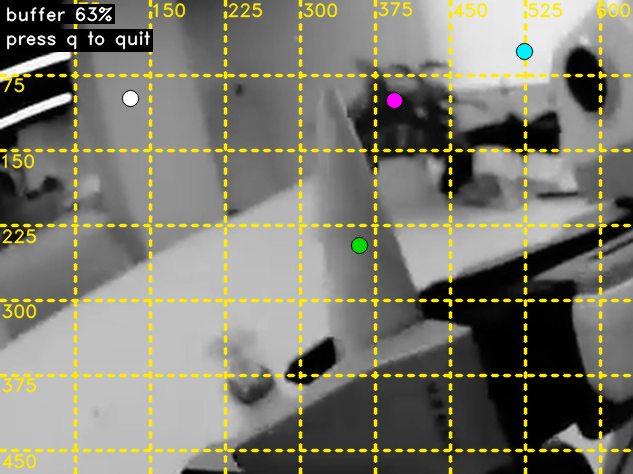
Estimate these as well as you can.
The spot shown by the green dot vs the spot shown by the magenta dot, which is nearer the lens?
spot shown by the green dot
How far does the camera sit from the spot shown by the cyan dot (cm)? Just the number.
183.3
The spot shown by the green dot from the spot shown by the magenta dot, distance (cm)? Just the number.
94.4
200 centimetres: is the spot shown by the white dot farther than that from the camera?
yes
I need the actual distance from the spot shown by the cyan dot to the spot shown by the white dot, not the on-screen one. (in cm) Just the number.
241.8
